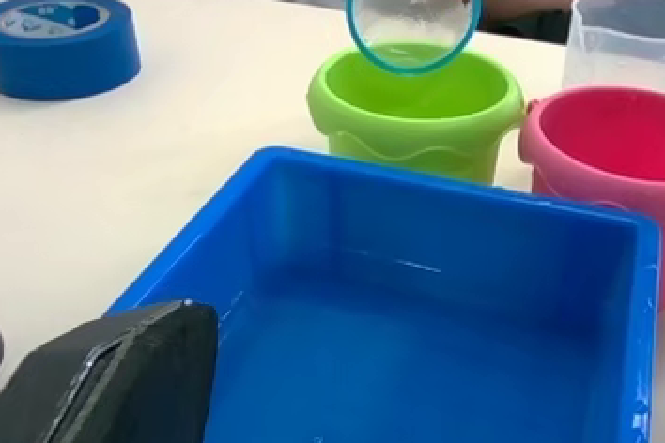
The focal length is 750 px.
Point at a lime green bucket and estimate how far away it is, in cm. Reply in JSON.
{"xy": [438, 122], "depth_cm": 34.8}
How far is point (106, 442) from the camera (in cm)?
6.1
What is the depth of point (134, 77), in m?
0.586
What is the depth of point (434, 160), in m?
0.353
